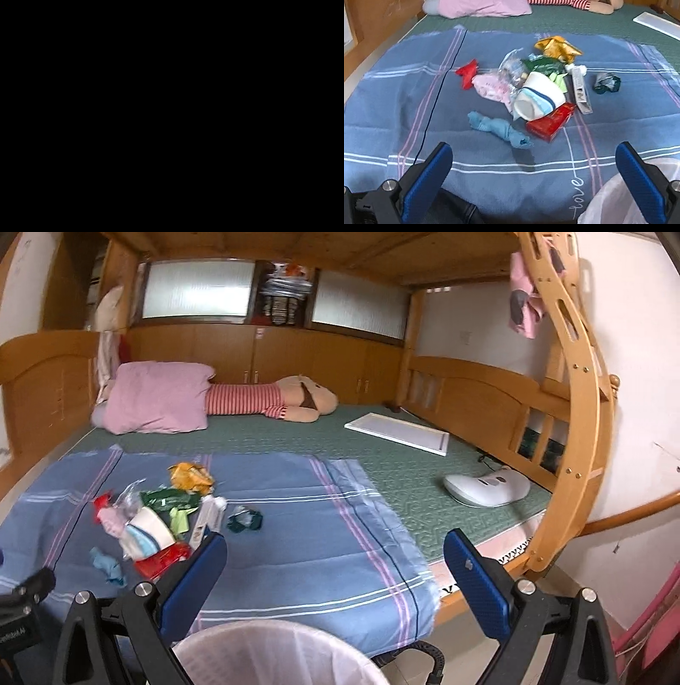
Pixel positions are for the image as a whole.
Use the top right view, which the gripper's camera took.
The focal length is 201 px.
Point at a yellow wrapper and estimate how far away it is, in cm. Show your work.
Pixel: (556, 46)
Opposite edges: (543, 39), (573, 61)
Span in the image = sqrt((573 - 543)**2 + (61 - 39)**2) = 37 px
True span ~ 10.1 cm
Depth = focal length * true span / span in the image = 201 * 10.1 / 37 = 54.9 cm
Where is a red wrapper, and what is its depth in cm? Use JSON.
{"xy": [467, 74], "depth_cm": 48.3}
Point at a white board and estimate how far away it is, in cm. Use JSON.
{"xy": [668, 32], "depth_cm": 99.6}
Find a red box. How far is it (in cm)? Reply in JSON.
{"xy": [550, 124], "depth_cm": 37.7}
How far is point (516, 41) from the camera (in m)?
0.711
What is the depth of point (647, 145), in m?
0.363
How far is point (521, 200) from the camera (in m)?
0.282
